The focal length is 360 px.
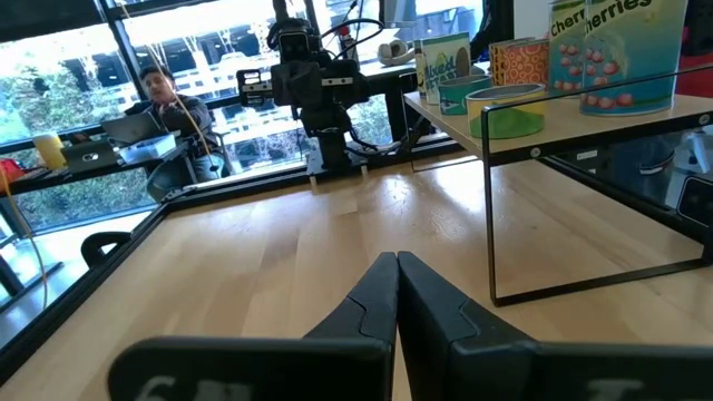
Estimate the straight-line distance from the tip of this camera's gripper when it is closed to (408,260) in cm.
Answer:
1.3

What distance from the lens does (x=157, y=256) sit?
0.576 m

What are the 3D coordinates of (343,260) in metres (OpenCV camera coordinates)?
(-0.020, 0.071, 0.459)

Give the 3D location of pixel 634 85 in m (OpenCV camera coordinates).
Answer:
(0.222, -0.096, 0.288)

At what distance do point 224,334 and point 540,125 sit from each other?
1.178ft

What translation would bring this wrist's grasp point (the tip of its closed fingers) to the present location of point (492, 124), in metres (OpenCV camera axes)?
(0.098, -0.084, 0.181)

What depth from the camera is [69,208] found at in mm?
3358

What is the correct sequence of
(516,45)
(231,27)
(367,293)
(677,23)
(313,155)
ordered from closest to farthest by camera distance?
(367,293), (677,23), (516,45), (313,155), (231,27)

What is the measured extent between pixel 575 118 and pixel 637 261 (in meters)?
0.161

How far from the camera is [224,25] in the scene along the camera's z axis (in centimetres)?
319.4

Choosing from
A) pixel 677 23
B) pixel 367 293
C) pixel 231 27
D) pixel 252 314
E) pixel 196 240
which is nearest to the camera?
pixel 367 293

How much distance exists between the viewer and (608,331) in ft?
0.934

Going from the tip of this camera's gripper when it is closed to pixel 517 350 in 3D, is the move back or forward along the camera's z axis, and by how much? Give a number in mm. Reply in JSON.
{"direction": "back", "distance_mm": 70}

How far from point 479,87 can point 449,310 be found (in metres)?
0.398

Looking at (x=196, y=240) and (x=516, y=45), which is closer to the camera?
(x=516, y=45)

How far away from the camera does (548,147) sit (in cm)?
28.2

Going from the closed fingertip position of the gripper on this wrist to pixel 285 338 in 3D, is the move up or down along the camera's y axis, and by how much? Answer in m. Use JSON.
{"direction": "down", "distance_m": 0.111}

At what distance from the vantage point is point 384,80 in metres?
1.163

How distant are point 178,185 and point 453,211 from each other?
2.465 meters

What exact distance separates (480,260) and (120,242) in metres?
0.590

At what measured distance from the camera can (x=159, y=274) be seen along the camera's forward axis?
517 mm

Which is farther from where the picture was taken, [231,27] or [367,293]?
[231,27]

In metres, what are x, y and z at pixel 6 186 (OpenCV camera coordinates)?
(-1.887, -0.093, 1.907)

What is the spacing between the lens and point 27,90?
311.8 centimetres

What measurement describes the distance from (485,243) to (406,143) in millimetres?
397

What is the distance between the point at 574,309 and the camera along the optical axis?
1.028 feet

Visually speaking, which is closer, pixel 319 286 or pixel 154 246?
pixel 319 286
